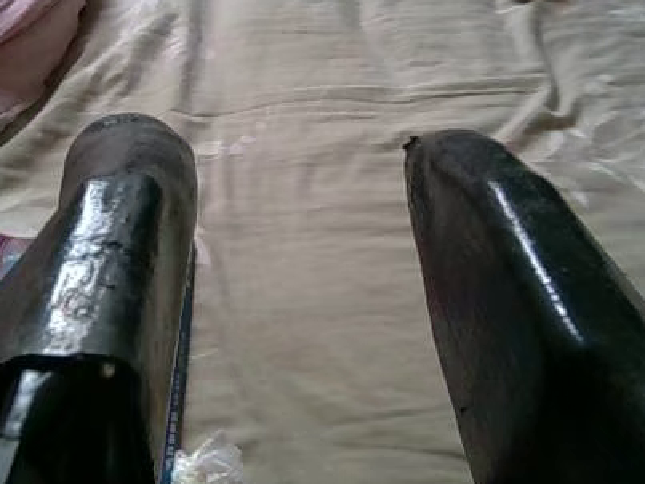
From where the picture was taken, the spot at pixel (234, 95) is about 0.520 metres away.
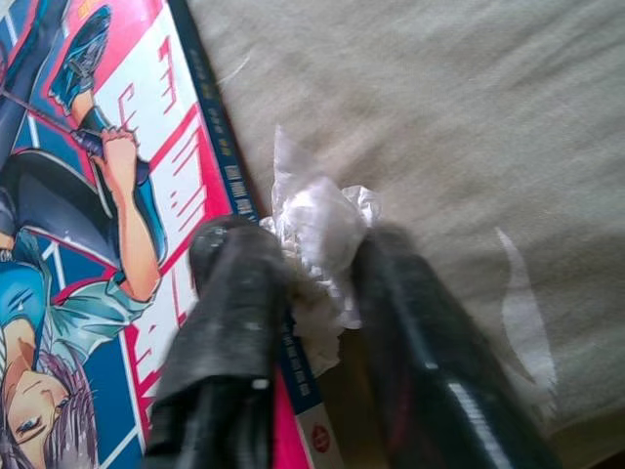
From where the picture was taken, the crumpled white wrapper at (316, 220) is about 0.101 metres away.
